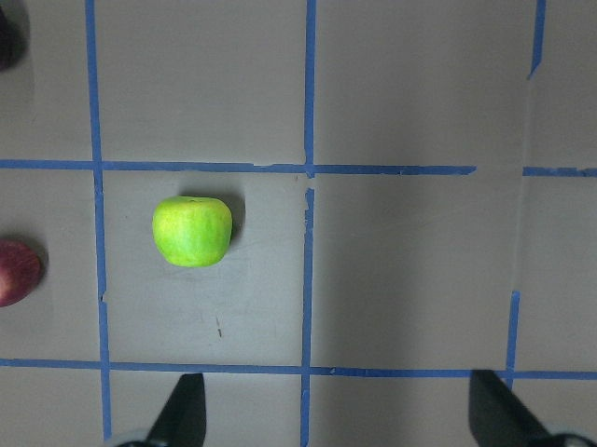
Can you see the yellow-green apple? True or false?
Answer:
true
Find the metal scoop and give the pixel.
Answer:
not in frame
